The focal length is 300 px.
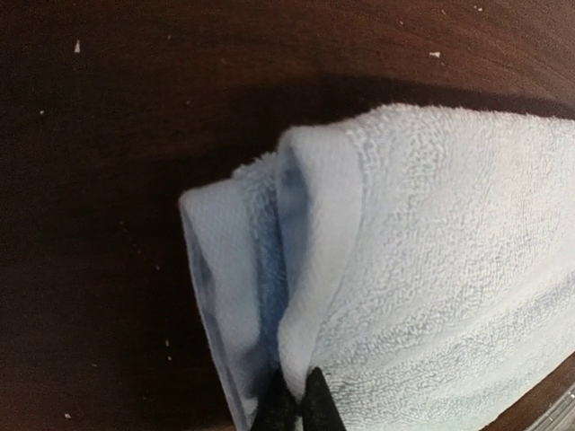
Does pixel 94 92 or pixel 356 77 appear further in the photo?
pixel 356 77

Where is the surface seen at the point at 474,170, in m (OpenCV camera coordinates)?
(0.059, -0.018, 0.086)

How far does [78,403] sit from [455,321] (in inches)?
5.65

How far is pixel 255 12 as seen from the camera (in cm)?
7.6

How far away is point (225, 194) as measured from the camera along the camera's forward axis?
0.069 m

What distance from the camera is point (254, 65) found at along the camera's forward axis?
7.9 cm

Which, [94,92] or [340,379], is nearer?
[94,92]

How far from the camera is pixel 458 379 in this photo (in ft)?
0.359

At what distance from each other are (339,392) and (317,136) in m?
0.083

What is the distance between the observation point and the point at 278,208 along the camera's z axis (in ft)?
0.238

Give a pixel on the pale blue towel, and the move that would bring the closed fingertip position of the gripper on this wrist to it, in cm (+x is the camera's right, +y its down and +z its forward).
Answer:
(431,269), offset (4.3, -3.8, -0.3)

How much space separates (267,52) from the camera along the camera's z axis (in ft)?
0.259

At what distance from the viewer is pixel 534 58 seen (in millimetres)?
113

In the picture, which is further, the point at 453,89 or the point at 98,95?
the point at 453,89

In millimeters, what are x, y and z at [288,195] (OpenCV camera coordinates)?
(-1, -7, 71)

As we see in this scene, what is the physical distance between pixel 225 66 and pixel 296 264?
2.28 inches

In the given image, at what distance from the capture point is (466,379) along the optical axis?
111 mm

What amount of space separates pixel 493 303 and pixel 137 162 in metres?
0.140
